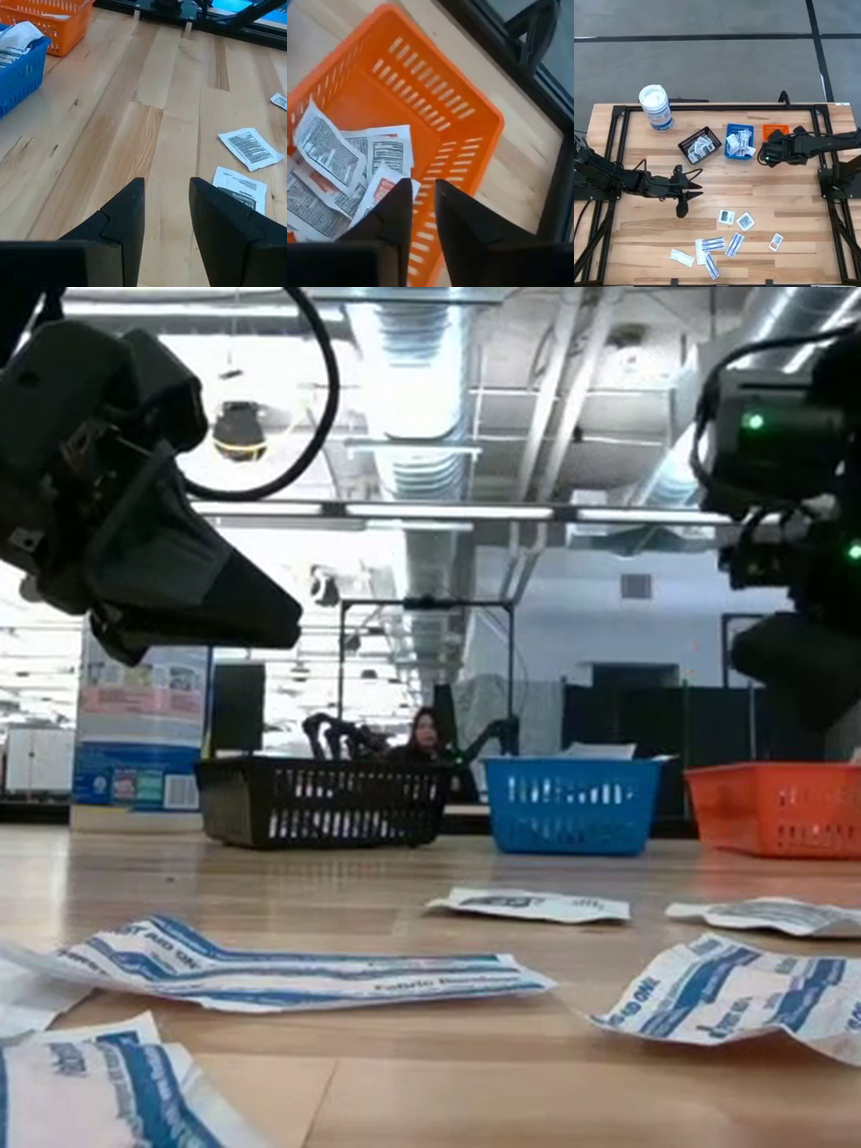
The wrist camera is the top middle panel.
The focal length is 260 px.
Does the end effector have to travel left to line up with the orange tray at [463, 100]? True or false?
false
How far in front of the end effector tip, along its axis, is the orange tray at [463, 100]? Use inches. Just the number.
3.5
